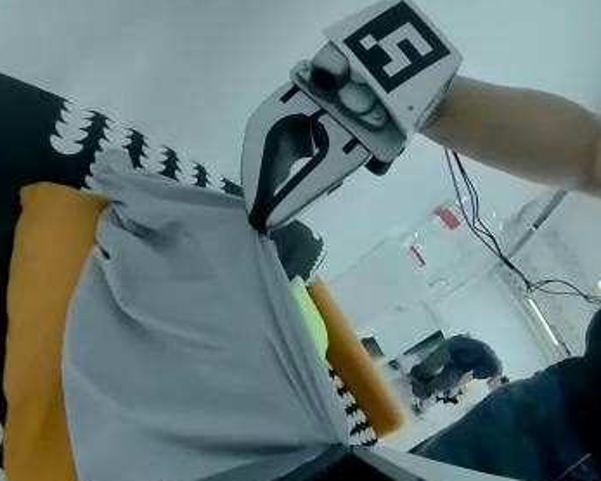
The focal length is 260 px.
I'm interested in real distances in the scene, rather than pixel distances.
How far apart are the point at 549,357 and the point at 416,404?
3403mm

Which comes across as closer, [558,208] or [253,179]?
[253,179]

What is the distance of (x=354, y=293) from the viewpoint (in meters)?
1.207

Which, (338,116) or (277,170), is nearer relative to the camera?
(338,116)

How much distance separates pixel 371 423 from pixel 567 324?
505.9 centimetres

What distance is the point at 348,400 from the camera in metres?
0.695

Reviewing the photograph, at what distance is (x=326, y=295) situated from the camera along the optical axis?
91.4cm

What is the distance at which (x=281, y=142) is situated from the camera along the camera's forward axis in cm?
22.7

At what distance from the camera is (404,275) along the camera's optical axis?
1103 mm

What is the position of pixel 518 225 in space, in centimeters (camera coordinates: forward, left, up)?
(309.6, -308.7, 40.5)

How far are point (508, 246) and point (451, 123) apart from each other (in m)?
4.787

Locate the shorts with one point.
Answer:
(179,362)

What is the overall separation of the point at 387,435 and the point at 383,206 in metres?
0.815

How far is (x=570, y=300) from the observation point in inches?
111.60

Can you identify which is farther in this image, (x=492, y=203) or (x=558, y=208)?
(x=558, y=208)

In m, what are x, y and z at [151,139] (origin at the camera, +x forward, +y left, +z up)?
(0.435, 0.251, 0.181)

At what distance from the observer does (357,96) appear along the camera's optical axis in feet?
0.638

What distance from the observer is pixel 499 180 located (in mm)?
1259
